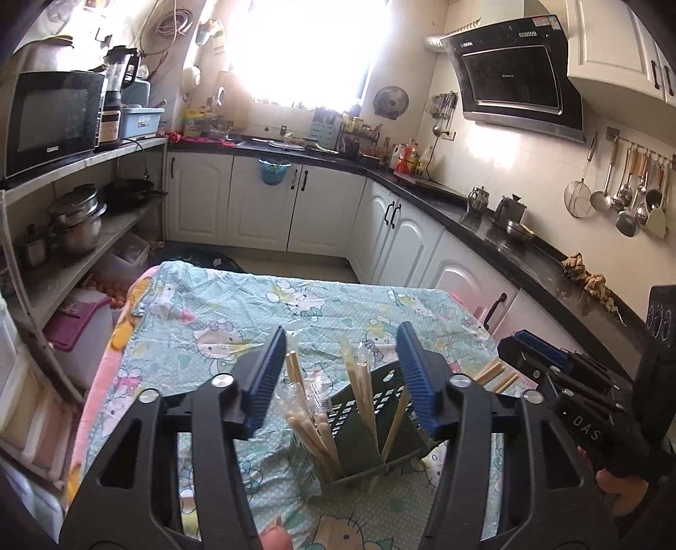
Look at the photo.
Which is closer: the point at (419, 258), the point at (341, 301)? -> the point at (341, 301)
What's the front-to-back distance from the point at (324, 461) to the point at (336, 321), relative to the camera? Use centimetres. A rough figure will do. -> ~32 centimetres
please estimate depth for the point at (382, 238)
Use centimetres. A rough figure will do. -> ~133 centimetres
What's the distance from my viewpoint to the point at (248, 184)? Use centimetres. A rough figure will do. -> ~140 centimetres
